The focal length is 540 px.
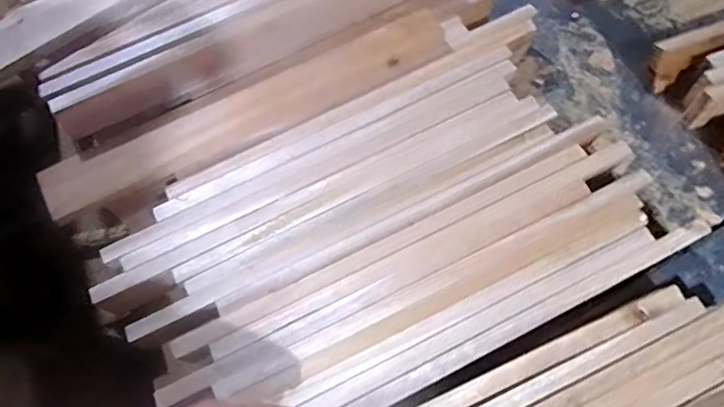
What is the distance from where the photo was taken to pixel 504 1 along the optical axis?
0.82m

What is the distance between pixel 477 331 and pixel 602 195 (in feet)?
0.70

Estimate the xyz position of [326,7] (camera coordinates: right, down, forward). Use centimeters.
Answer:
(-4.5, -24.6, 66.3)

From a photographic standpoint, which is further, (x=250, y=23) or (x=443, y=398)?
(x=250, y=23)

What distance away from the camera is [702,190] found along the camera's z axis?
0.70m

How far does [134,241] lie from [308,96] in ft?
0.88

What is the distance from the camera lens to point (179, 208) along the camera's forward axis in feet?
2.03

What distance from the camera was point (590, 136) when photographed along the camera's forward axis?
26.38 inches

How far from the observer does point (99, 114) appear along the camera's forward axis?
63.4 centimetres

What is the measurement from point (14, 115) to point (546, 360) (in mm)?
1402

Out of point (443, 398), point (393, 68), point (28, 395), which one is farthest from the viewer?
point (28, 395)

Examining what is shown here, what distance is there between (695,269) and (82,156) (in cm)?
73.3

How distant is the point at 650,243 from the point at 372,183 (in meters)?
0.30

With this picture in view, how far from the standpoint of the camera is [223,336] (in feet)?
1.86

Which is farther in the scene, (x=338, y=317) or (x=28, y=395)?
(x=28, y=395)

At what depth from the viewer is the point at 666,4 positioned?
2.640 ft

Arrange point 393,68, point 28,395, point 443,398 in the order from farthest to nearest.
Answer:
point 28,395, point 393,68, point 443,398

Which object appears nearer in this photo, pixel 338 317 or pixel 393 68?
pixel 338 317

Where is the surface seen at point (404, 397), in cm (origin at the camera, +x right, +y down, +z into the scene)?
(4.0, 19.1, 54.9)

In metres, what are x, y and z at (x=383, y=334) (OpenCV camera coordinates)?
(0.020, 0.135, 0.573)

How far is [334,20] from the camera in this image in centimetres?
68.0

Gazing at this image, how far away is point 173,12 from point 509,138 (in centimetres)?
43.6

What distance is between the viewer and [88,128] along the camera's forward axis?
2.108ft
